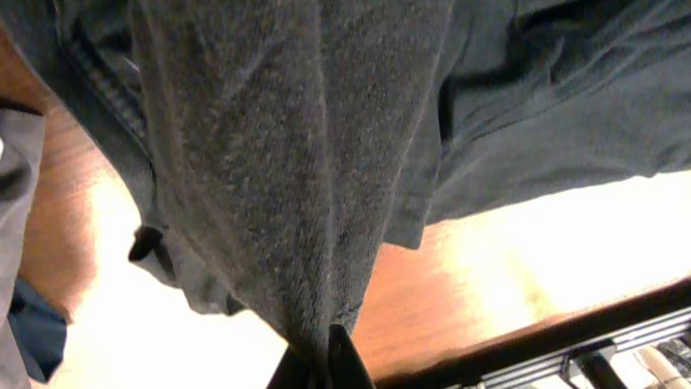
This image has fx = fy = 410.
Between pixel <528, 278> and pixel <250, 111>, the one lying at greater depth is pixel <528, 278>.
